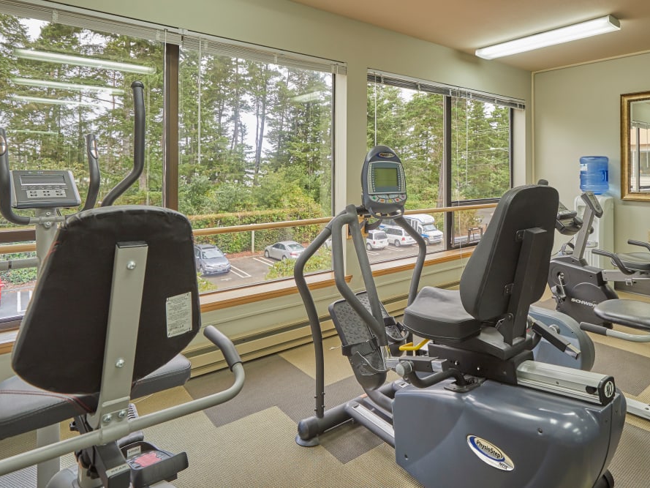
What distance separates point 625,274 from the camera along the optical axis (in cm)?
327

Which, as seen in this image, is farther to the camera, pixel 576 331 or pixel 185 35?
pixel 185 35

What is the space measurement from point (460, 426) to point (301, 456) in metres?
0.80

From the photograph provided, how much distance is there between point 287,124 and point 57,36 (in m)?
1.54

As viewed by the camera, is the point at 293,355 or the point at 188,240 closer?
the point at 188,240

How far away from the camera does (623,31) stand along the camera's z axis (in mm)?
3928

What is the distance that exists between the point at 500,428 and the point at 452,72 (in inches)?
154

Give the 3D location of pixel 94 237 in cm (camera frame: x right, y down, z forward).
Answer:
(-46, -1, 88)

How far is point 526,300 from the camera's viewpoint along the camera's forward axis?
1.61 metres

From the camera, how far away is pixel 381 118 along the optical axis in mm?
3955

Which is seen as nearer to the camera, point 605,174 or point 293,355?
point 293,355

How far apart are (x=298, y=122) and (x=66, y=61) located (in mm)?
1594

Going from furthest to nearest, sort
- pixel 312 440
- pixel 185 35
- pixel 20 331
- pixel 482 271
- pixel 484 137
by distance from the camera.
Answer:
pixel 484 137 → pixel 185 35 → pixel 312 440 → pixel 482 271 → pixel 20 331

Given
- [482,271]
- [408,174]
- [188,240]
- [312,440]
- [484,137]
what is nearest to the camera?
[188,240]

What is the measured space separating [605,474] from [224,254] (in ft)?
8.06

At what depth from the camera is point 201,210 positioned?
297cm

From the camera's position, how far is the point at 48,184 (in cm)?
151

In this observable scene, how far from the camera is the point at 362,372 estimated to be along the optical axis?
6.56 feet

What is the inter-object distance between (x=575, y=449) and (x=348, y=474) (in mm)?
943

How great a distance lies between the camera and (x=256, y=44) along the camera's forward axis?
3054 mm

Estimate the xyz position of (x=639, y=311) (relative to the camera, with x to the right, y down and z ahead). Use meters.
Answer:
(1.67, 0.36, 2.31)

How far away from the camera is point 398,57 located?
13.0 ft

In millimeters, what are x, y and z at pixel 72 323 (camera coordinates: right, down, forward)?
(-525, 165, 911)
